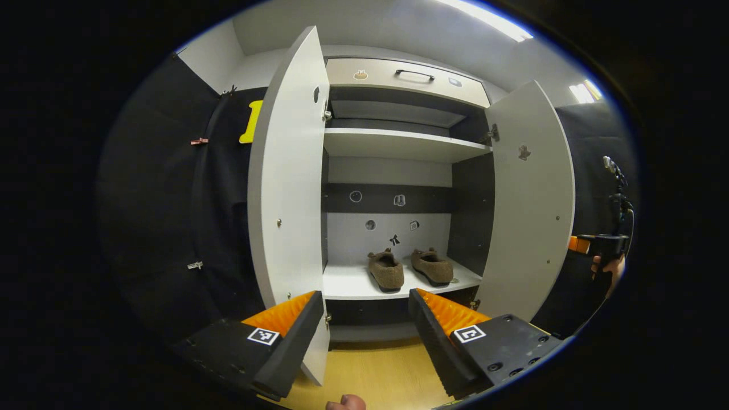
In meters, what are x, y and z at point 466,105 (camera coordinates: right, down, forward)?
(0.323, -0.367, 0.423)

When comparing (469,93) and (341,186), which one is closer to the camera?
(469,93)

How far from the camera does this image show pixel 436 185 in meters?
0.706

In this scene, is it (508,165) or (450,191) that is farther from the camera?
(450,191)

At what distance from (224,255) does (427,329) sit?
1025 millimetres

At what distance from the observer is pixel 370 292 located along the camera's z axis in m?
0.424

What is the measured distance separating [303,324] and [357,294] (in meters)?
0.360

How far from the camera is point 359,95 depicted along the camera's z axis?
0.451 meters

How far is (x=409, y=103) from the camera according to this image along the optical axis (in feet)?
1.595

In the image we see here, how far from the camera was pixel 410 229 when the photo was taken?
2.295ft

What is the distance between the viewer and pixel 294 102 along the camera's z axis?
17.7 centimetres

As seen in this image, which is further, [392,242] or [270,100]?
[392,242]

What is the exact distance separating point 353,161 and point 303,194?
1.446 ft

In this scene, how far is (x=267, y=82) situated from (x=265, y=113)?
1.149m

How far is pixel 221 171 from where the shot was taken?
0.714 m

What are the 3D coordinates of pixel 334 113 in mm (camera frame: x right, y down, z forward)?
(-110, -395, 589)

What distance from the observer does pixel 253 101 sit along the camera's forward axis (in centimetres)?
75.0

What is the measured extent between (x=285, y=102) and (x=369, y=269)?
55.4 cm

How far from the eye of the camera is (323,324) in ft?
1.148

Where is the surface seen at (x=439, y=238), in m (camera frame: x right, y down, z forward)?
(0.317, 0.149, 0.712)

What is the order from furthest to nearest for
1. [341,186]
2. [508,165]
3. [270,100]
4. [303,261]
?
[341,186] > [508,165] > [303,261] > [270,100]

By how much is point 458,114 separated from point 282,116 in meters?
0.616

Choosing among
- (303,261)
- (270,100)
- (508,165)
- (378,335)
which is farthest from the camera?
(378,335)
